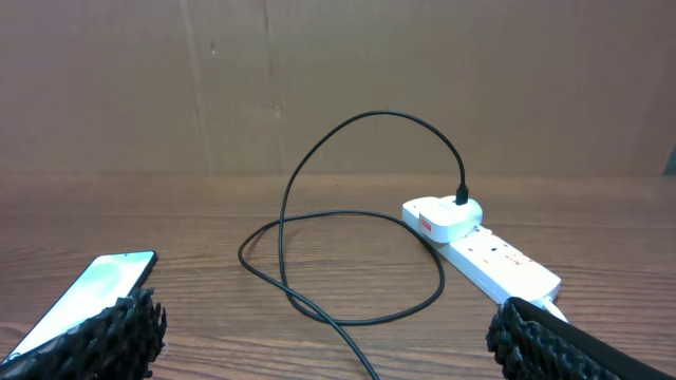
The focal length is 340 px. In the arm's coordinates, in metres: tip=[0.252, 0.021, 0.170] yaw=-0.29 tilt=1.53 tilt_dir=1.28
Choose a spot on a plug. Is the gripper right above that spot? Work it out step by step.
Plug: at (444, 220)
Where the gripper would land: below the image
Gap right in the image ≈ 0.114 m
Gap up in the image ≈ 0.255 m
Image right, in the arm's axes = (cos(yaw), sin(yaw)) = (cos(-0.29), sin(-0.29)) = (0.958, -0.286)
Image up, in the arm's axes = (-sin(yaw), cos(yaw)) = (0.286, 0.958)
Move = gap right × image right + gap up × image up = 0.114 × (0.958, -0.286) + 0.255 × (0.286, 0.958) = (0.182, 0.212) m
Goal = tip + move = (0.252, 0.021) + (0.182, 0.212) = (0.434, 0.233) m
Length of the move = √(0.182² + 0.212²) = 0.279 m
Lined up (within 0.02 m)? 0.279 ≥ 0.02, so no
